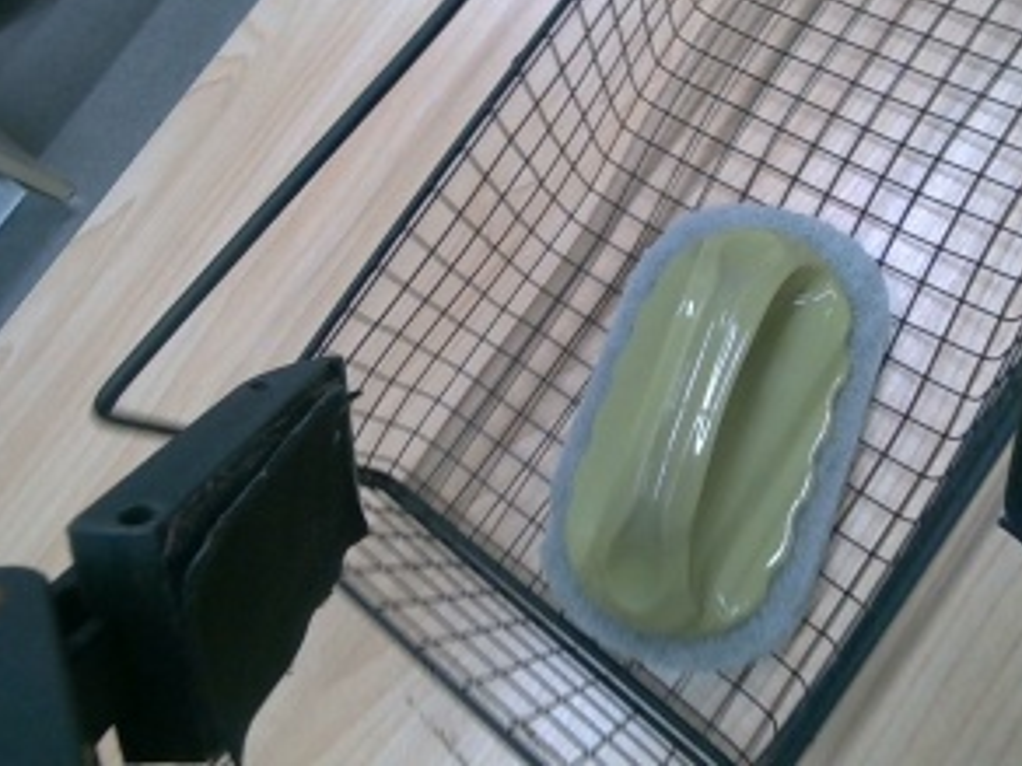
Q1. Which vertical edge of the picture, right or left, is furthest from the sponge?
A1. left

Q2. To tow the basket at [946, 89] further from the centre of the photo, which side of it should the rope be tied to, right or left?
A2. right

